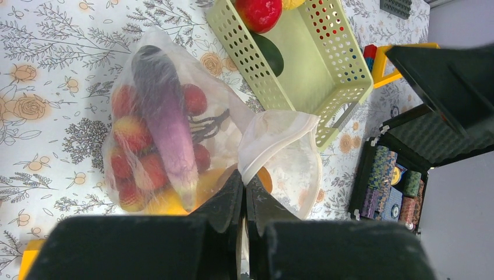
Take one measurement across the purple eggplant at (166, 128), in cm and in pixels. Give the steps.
True size ~ 3.8 cm
Edge pixels: (150, 133), (188, 123)
Size in pixels = sqrt((188 - 150)**2 + (133 - 123)**2) = 39 px
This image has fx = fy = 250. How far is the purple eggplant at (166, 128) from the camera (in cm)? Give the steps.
Distance = focal length * true size / size in pixels = 250 * 3.8 / 39 = 24.4 cm
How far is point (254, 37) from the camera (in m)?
0.39
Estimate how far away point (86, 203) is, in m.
0.32
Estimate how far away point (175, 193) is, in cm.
23.8
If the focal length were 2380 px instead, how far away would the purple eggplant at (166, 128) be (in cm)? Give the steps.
Distance = focal length * true size / size in pixels = 2380 * 3.8 / 39 = 231.9 cm
